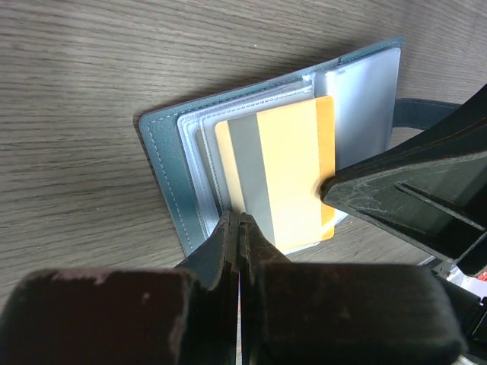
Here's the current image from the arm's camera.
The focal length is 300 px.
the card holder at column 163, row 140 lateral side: left
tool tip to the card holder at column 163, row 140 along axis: 1 cm
